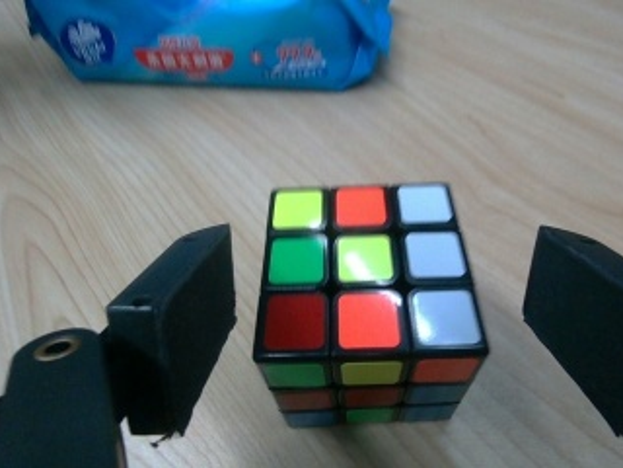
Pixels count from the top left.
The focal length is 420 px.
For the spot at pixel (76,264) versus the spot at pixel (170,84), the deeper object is the spot at pixel (170,84).
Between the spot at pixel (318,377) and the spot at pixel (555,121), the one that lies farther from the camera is the spot at pixel (555,121).
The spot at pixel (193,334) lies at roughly 0.078 m from the camera.
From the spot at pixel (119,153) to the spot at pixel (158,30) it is 0.074 m.
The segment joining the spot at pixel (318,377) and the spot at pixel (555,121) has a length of 0.208 m.
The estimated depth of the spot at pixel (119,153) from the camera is 0.238 m.
